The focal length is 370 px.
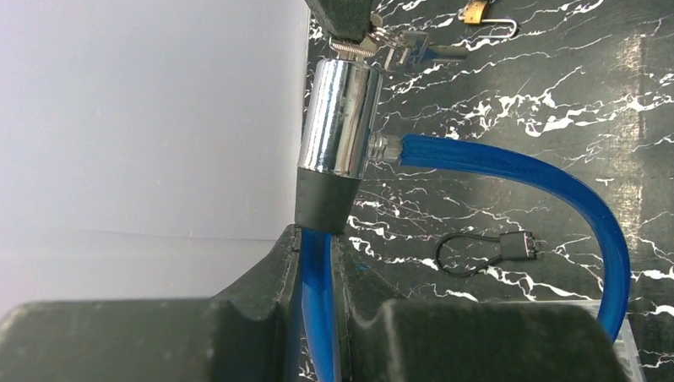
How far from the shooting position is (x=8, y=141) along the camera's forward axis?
0.514 m

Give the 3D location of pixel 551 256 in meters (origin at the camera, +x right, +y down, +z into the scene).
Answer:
(0.251, 0.076, 0.434)

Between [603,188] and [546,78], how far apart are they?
14.9 centimetres

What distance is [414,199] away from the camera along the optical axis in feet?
1.925

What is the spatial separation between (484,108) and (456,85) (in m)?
0.061

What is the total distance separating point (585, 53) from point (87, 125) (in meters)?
0.714

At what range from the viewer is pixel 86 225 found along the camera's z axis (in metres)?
0.578

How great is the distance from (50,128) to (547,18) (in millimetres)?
724

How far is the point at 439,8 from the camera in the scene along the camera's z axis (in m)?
0.581

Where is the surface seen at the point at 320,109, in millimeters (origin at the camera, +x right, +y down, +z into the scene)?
(-6, -27, 123)

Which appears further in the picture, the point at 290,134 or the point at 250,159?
the point at 290,134

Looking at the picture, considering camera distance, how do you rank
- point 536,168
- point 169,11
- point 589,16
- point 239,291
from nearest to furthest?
point 239,291, point 536,168, point 589,16, point 169,11

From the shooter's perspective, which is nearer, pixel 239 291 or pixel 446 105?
pixel 239 291

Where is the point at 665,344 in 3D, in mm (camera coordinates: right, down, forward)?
(312, 146, 357)

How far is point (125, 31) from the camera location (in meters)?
0.613

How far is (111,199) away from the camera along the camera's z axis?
602 millimetres

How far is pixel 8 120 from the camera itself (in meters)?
0.515

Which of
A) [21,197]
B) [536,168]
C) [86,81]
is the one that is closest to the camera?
[536,168]

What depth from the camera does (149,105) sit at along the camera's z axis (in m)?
0.640

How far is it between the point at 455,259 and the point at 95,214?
1.890 ft

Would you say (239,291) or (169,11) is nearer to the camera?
(239,291)

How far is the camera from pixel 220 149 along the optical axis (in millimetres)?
731

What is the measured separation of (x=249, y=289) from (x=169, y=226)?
654 mm
